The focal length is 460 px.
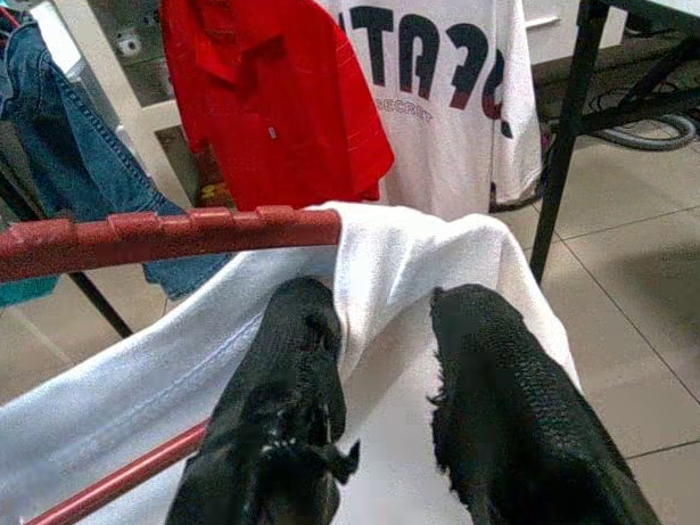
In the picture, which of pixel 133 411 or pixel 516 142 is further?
pixel 516 142

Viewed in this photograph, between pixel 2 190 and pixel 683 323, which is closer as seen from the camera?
pixel 2 190

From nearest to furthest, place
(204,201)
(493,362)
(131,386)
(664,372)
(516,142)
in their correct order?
(493,362) → (131,386) → (516,142) → (664,372) → (204,201)

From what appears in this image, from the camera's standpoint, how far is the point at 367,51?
62.2 cm

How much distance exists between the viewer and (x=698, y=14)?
0.402 metres

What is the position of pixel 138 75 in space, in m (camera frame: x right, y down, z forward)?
(-0.502, -0.443, 1.071)

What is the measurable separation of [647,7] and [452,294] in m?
0.517

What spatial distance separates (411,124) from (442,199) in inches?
5.14

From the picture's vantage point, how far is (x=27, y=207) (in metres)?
0.670

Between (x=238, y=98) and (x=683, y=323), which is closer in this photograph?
(x=238, y=98)

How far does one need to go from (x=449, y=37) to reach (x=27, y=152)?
24.39 inches

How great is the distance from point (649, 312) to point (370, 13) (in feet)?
2.823

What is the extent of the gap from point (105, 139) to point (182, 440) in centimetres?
50.5

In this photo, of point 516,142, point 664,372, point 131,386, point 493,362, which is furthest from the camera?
point 664,372

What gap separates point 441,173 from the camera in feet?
2.257

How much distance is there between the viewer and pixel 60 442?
0.107 metres

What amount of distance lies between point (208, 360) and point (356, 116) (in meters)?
0.469

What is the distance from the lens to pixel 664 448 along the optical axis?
793 mm

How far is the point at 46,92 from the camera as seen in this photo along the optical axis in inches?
18.95

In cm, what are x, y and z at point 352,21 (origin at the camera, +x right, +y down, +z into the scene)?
(0.3, -32.2, 60.2)

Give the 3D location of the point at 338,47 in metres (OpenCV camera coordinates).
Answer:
(-0.012, -0.228, 0.478)

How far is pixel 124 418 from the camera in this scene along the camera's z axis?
103 millimetres

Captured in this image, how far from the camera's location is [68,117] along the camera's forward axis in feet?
1.610
